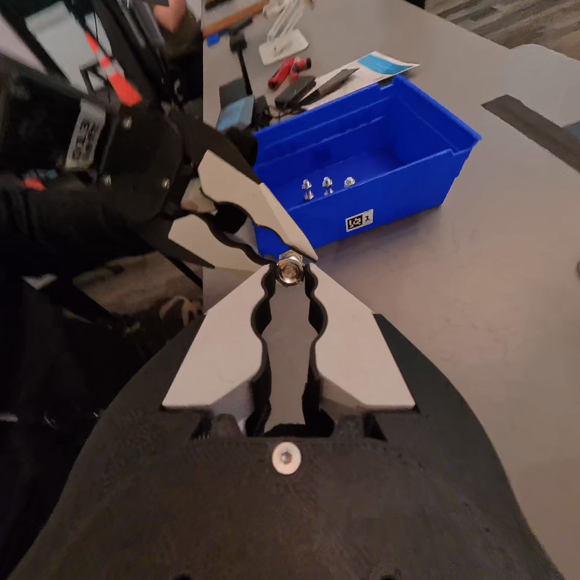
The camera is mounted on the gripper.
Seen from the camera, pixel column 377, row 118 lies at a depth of 42.7 centimetres.
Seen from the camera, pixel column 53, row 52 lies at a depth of 283.3 centimetres.
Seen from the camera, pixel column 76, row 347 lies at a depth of 27.8 centimetres.
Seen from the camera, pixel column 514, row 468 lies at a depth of 21.6 centimetres.
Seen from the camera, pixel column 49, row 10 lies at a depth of 255.7 centimetres.
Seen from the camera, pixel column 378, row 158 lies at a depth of 45.6 centimetres.
